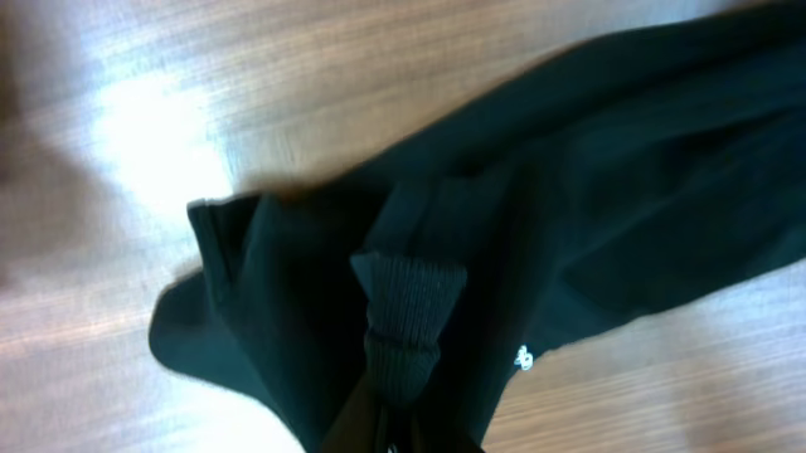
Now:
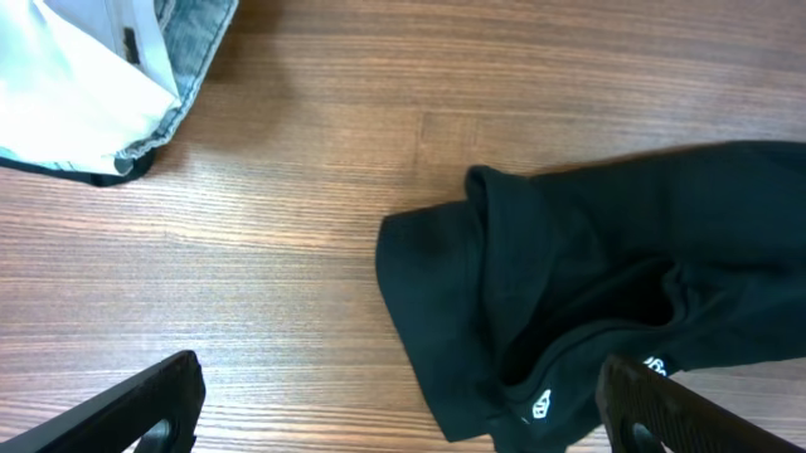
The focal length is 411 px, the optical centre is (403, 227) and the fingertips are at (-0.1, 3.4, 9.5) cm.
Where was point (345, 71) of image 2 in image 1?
[119, 129]
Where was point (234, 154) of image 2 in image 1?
[50, 251]
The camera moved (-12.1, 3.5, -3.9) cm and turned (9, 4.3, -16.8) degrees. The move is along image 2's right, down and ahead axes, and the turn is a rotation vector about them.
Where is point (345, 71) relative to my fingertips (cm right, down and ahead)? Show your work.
Same point in image 1: (119, 129)
Lens distortion: small
With the camera's turn undone = (119, 129) rotated by (-9, -4.3, 16.8) degrees = (117, 109)
Shift in x = 117 - 345 = -228 px
Pixels from centre = 117 - 403 = -286 px
Depth = (focal length * move right - pixels from centre * move ahead) / shift = (411 * (-12.1) - (-286) * (-3.9)) / (-228) = (-4973.1 - 1115.4) / (-228) = -6088.5 / (-228) = 26.7 cm
Right of the camera = (x - centre x) * depth / focal length = (345 - 403) * 26.7 / 411 = -3.8 cm
Down from the camera = (y - centre y) * depth / focal length = (71 - 227) * 26.7 / 411 = -10.1 cm
Offset = (right, down, depth) - fingertips = (-3.8, -10.1, 26.7) - (-0.1, 3.4, 9.5) = (-3.7, -13.5, 17.2) cm
If I closed now, would that point be between the fingertips? no
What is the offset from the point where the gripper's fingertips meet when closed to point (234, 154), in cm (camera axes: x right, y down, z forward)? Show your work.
Same point in image 1: (50, 251)
Lens distortion: small
With the camera's turn undone = (50, 251) rotated by (-9, -4.3, 16.8) degrees = (-8, 203)
Shift in x = -8 - 234 = -242 px
Pixels from centre = -8 - 403 = -411 px
Depth = (focal length * move right - pixels from centre * move ahead) / shift = (411 * (-12.1) - (-411) * (-3.9)) / (-242) = (-4973.1 - 1602.9) / (-242) = -6576 / (-242) = 27.2 cm
Right of the camera = (x - centre x) * depth / focal length = (234 - 403) * 27.2 / 411 = -11.2 cm
Down from the camera = (y - centre y) * depth / focal length = (154 - 227) * 27.2 / 411 = -4.8 cm
Offset = (right, down, depth) - fingertips = (-11.2, -4.8, 27.2) - (-0.1, 3.4, 9.5) = (-11.1, -8.2, 17.7) cm
If I closed now, would that point be between the fingertips? no
